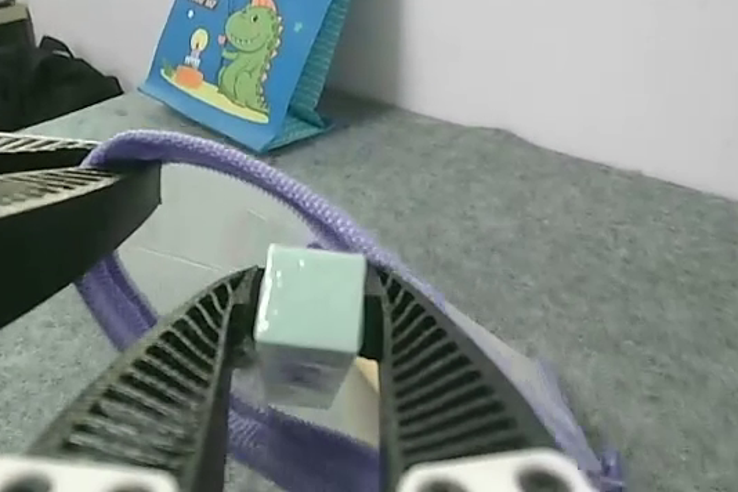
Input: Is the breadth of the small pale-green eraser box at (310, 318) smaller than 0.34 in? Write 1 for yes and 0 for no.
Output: 0
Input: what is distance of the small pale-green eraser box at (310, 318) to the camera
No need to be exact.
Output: ~11 cm
